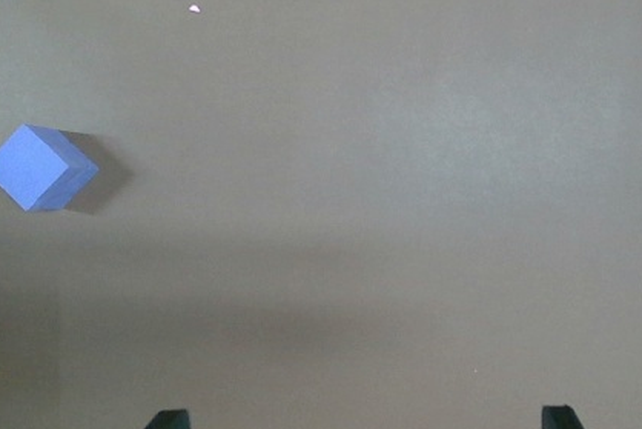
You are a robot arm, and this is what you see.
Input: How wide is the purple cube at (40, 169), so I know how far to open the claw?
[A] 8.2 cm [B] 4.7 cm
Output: [A]
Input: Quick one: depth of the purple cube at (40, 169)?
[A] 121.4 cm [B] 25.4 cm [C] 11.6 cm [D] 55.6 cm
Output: [D]
